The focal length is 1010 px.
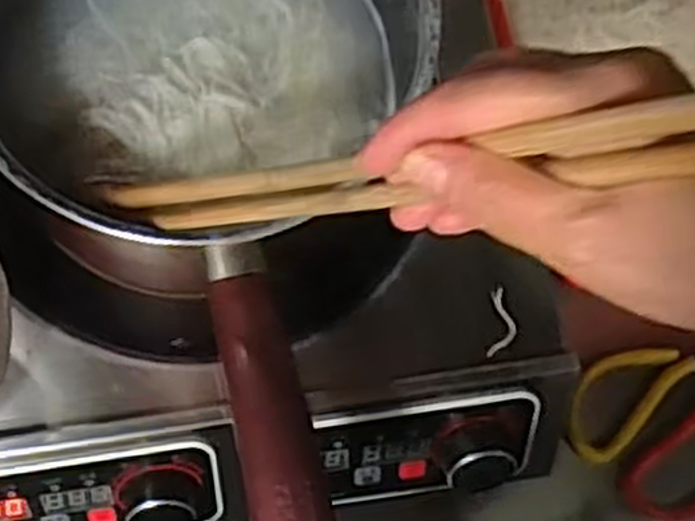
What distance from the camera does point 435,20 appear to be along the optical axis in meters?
0.507

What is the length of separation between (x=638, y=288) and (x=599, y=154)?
0.038 meters

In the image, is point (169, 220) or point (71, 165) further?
point (71, 165)

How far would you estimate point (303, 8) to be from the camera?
58.8cm

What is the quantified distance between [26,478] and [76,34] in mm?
251

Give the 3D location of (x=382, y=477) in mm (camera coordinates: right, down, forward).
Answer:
(19, 128, 585)

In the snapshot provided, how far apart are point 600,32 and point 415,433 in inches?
12.48

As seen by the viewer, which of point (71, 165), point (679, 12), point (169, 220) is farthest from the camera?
point (679, 12)

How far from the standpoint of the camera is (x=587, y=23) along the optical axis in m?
0.721

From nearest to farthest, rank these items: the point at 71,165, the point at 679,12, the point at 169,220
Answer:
the point at 169,220 < the point at 71,165 < the point at 679,12

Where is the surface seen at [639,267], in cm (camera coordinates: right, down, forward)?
(7.6, 0.3, 28.0)

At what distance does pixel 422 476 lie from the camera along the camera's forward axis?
1.938ft

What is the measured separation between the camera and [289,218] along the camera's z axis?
464mm

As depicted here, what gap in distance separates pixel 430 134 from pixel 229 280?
0.637ft

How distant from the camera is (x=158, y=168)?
0.540 metres

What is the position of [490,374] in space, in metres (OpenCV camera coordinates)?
(0.076, 0.063, 0.558)

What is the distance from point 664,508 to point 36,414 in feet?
1.462

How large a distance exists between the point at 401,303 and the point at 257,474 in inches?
6.94

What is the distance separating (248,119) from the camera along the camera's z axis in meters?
0.555

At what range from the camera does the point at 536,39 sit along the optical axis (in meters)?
0.717

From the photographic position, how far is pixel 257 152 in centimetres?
55.0
